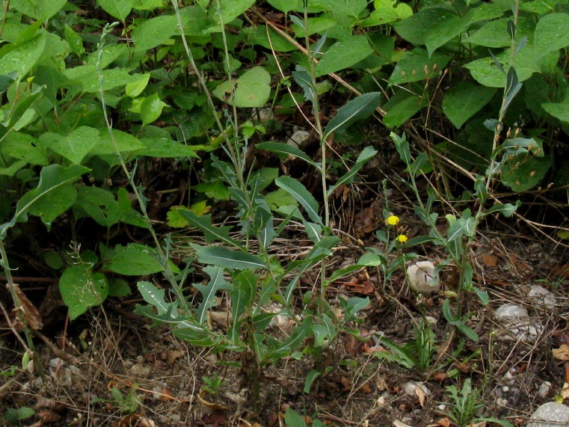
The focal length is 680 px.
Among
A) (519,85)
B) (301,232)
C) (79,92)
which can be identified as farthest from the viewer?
(301,232)

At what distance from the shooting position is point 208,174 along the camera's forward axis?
291 cm

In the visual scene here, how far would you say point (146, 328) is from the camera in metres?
2.47

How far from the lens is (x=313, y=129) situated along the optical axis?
3186 mm

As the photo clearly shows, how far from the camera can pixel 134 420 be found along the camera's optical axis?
2117 millimetres

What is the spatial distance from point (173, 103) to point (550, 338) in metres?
1.89

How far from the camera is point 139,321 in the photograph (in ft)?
8.16

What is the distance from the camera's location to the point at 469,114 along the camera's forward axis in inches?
99.4

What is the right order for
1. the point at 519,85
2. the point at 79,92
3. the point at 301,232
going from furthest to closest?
1. the point at 301,232
2. the point at 79,92
3. the point at 519,85

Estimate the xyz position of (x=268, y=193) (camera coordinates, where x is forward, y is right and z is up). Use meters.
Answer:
(2.85, -0.07, 0.08)

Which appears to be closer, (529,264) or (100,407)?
(100,407)

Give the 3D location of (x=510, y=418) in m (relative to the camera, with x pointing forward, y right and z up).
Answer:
(2.07, 0.69, -0.62)

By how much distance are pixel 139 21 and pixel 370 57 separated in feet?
3.34

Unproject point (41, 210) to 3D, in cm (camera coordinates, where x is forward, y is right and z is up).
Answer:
(216, -77, 1)

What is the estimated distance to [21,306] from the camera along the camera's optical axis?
2.08 meters

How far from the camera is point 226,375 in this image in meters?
2.25

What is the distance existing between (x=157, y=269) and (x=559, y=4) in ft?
5.78

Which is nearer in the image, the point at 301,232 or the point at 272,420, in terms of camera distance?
the point at 272,420

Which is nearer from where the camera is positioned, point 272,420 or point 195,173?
point 272,420

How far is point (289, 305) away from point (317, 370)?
8.7 inches

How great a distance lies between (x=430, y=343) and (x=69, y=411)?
116 cm

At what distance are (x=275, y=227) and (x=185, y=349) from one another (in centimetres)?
70

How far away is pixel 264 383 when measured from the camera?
7.11ft
